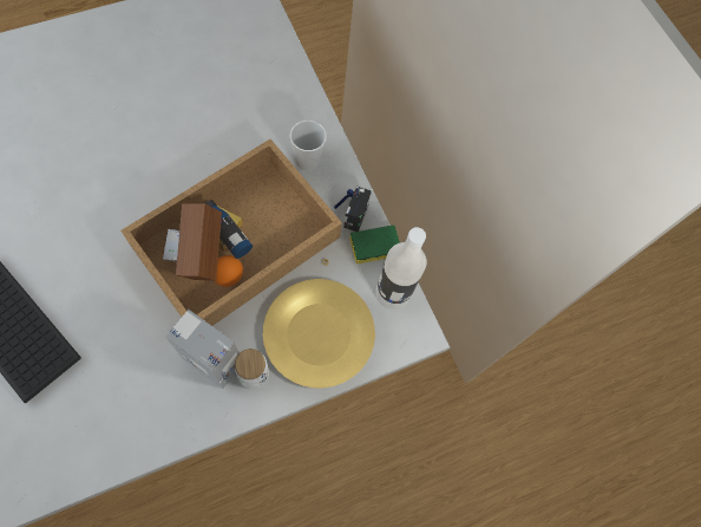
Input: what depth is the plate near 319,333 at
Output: Roughly 127 cm
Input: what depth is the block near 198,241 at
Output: Roughly 118 cm
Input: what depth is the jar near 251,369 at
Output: Roughly 114 cm
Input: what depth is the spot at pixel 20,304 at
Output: Roughly 124 cm
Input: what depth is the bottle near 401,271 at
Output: Roughly 113 cm
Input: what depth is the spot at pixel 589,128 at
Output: Roughly 109 cm
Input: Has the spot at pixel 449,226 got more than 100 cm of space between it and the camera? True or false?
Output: True
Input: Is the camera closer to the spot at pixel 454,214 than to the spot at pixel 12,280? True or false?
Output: False
